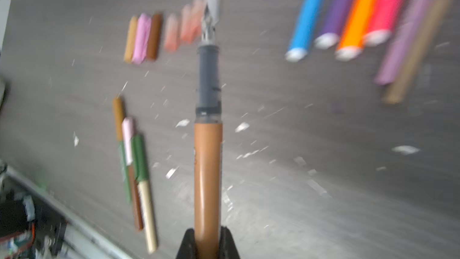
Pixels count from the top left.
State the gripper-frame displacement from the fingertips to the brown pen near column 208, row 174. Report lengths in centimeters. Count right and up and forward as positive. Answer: [0.1, 3.6, -0.1]
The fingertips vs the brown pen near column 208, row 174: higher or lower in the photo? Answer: lower
